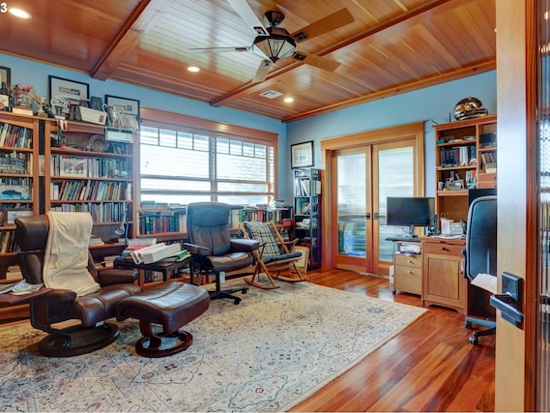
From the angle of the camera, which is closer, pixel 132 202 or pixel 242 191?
pixel 132 202

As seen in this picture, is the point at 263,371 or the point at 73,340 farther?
the point at 73,340

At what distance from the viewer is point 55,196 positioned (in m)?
3.23

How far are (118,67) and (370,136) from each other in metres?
3.43

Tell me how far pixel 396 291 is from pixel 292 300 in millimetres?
1354

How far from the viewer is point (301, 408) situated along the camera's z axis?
1636mm

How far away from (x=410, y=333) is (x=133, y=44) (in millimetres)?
3541

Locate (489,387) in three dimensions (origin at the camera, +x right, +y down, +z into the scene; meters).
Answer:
(1.28, 1.08, 1.84)

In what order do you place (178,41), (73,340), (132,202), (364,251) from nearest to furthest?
1. (73,340)
2. (178,41)
3. (132,202)
4. (364,251)

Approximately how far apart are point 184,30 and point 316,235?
350 centimetres

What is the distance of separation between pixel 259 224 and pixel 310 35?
8.27 ft

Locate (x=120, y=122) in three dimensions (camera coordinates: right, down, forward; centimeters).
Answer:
(-183, -99, 361)

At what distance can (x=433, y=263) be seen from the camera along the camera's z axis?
127 inches

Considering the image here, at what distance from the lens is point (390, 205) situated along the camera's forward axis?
4032 millimetres

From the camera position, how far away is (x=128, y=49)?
2.91 meters

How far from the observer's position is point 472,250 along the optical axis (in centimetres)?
241

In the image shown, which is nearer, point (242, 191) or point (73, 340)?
point (73, 340)

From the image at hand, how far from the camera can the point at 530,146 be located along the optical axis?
602 mm

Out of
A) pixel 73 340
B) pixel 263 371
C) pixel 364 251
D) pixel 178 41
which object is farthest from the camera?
pixel 364 251

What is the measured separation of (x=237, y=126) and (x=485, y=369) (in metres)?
4.32

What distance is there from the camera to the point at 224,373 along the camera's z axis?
1.94 metres

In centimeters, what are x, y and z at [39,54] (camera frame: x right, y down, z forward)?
(-245, -158, 317)

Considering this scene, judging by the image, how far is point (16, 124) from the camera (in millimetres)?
2941
